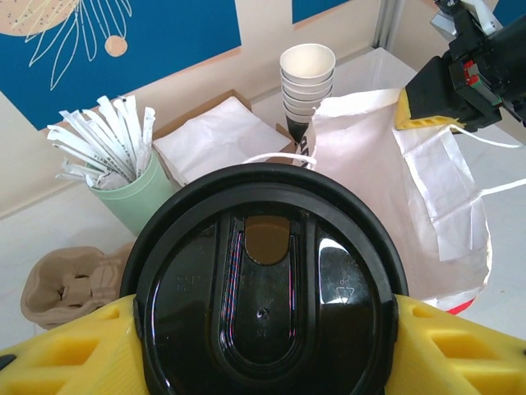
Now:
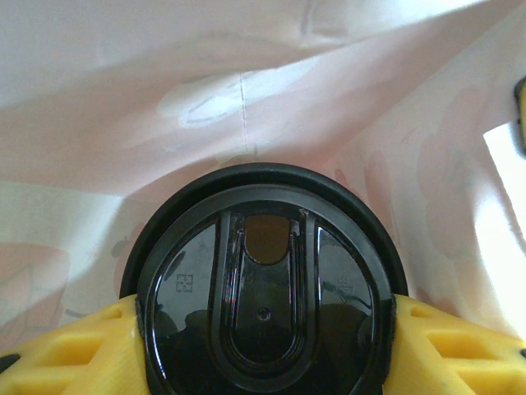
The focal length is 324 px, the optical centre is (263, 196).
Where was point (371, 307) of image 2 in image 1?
moved
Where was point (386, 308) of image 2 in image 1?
on the gripper
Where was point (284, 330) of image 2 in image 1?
moved
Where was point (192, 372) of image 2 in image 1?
moved
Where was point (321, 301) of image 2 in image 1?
moved
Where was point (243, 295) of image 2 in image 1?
moved
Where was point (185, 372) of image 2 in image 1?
moved
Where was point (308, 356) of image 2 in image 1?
moved
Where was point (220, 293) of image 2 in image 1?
moved
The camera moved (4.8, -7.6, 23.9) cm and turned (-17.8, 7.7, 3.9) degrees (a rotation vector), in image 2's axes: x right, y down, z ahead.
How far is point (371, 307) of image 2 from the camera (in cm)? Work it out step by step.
Match in image 1: it moved, so can't triangulate
Depth: about 8.6 cm
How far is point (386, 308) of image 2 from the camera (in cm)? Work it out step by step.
Match in image 1: it moves with the camera, so can't triangulate
Depth: about 8.6 cm
